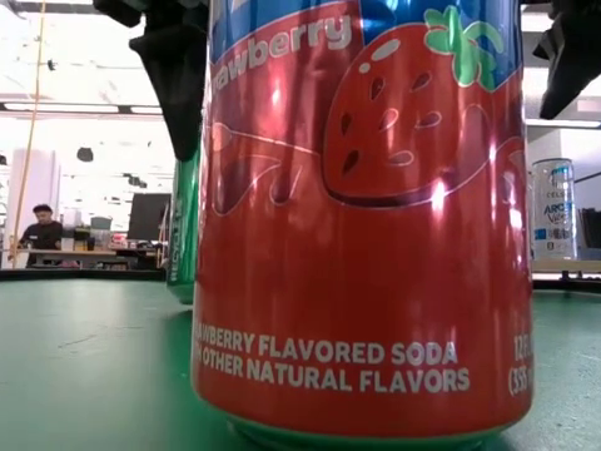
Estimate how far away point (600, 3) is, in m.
0.298
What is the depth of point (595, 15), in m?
0.300
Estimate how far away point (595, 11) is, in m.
0.301
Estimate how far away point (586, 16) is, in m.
0.302
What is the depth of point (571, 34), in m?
0.318
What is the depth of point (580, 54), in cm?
32.4
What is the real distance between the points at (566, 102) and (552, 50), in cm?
5.7
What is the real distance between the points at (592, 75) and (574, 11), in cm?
5.2
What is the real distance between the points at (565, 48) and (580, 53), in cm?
1.3
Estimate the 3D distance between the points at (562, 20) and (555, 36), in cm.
3.8
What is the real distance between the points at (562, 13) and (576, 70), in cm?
4.6
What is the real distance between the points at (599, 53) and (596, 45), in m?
0.007
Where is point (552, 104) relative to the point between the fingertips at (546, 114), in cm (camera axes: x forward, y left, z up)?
-0.9, 0.0, 0.6
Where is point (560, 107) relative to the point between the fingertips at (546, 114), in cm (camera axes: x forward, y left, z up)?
-1.0, -0.5, 0.3
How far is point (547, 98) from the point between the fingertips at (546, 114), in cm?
1.5
